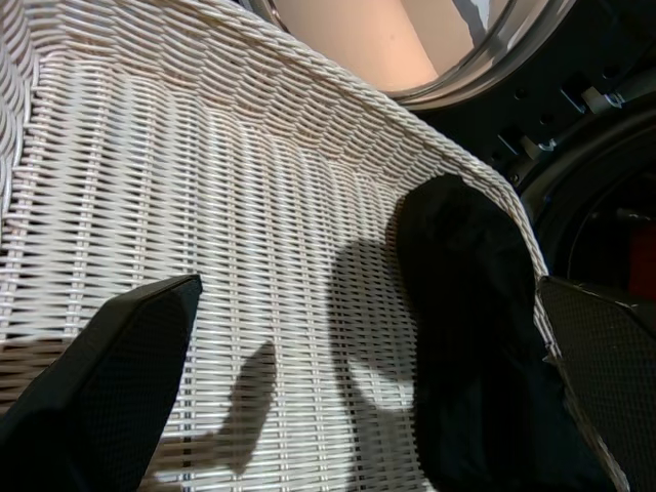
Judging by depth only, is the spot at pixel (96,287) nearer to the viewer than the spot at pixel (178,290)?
No
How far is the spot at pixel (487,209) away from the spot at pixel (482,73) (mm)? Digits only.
126
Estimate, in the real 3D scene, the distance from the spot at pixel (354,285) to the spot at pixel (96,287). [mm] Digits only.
173
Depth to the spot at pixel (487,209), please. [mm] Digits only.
324
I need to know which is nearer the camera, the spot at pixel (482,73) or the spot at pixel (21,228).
spot at pixel (21,228)
